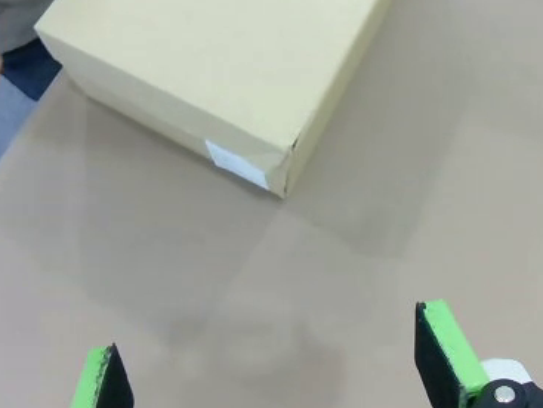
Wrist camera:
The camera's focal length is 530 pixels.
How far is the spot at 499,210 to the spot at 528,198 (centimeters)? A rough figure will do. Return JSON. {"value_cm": 4}
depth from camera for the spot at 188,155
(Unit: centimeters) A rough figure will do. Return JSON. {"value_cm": 46}
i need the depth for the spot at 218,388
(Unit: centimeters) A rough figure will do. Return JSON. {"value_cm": 41}
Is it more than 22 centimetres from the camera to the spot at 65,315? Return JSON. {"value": true}
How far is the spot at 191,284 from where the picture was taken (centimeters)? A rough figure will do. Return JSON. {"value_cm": 43}
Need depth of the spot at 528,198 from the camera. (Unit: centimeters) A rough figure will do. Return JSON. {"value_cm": 46}
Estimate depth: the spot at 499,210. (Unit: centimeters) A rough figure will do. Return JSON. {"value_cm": 46}
